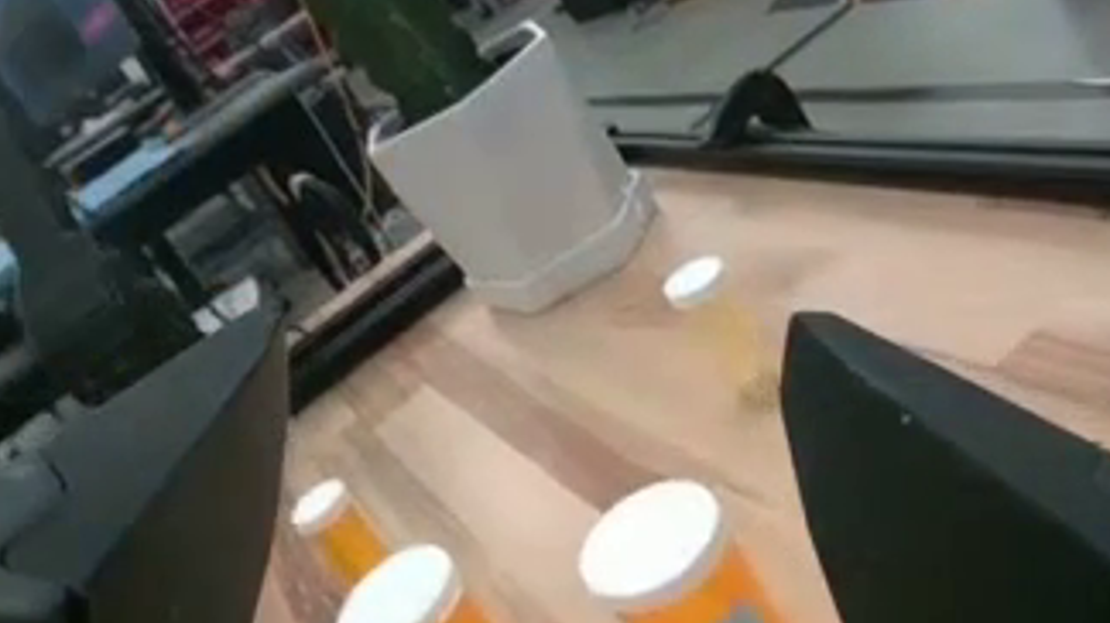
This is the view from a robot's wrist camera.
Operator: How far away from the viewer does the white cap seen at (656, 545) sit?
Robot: 31.5 centimetres
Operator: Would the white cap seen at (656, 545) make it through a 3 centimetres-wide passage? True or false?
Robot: false
